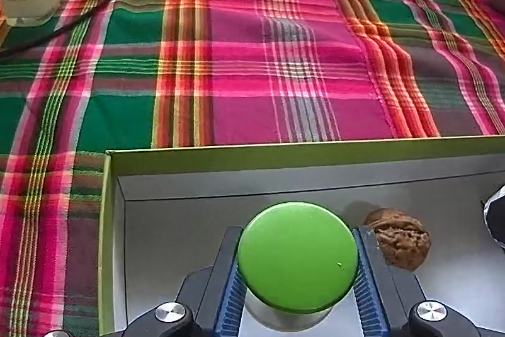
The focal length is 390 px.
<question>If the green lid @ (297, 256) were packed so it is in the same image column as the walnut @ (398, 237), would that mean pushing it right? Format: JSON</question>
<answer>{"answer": "yes"}</answer>
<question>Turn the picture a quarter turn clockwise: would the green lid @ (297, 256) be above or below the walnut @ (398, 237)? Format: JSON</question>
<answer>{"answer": "above"}</answer>
